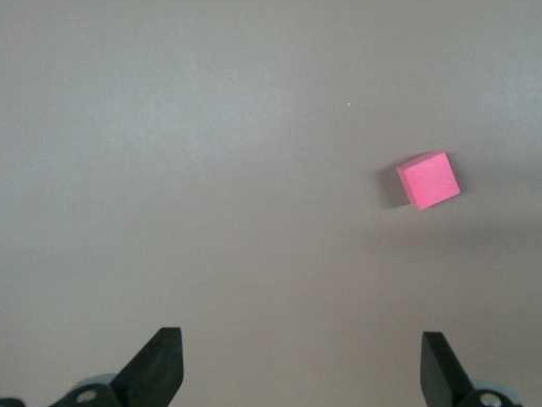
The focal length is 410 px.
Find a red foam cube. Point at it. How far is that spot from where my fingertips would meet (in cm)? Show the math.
Where the fingertips would meet: at (302, 354), depth ≈ 16.4 cm
Red foam cube: at (428, 179), depth ≈ 53.9 cm
Forward = object depth - fingertip depth = 53.9 - 16.4 = 37.5 cm
Right of the fingertips ≈ 14.3 cm
Down from the fingertips ≈ -9.0 cm
Total distance = √(forward² + right² + down²) = √(37.5² + 14.3² + (-9.0)²) = 41.1 cm
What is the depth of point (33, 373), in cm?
65.2
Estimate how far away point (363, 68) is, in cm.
57.7
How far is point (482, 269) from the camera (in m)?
0.618
